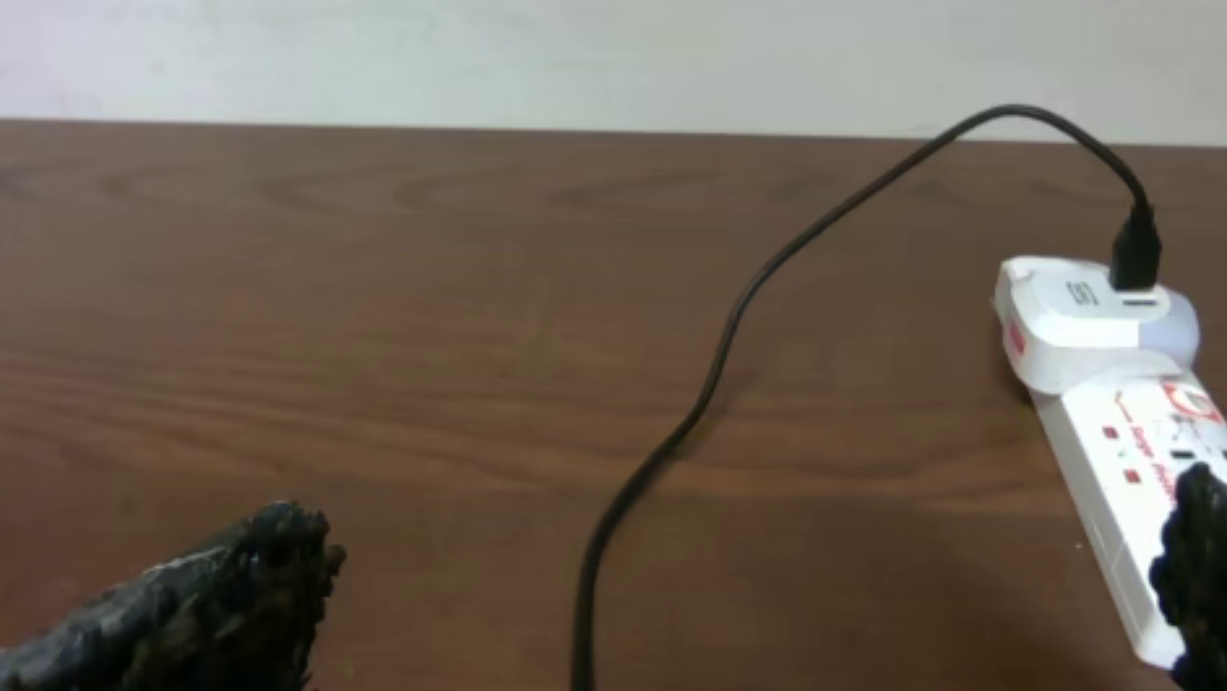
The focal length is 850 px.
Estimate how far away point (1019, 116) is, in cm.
60.0
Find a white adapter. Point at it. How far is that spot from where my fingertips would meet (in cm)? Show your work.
Where the fingertips would meet: pixel (717, 570), depth ≈ 9.5 cm
White adapter: pixel (1100, 342), depth ≈ 32.5 cm
Ahead = object depth − fingertip depth = 32.5 − 9.5 = 23.0 cm
Right of the fingertips ≈ 14.7 cm
Down from the fingertips ≈ -0.3 cm
Straight-line distance = √(ahead² + right² + down²) = √(23.0² + 14.7² + (-0.3)²) = 27.3 cm
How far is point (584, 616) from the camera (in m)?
0.274
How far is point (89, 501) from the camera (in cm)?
31.9
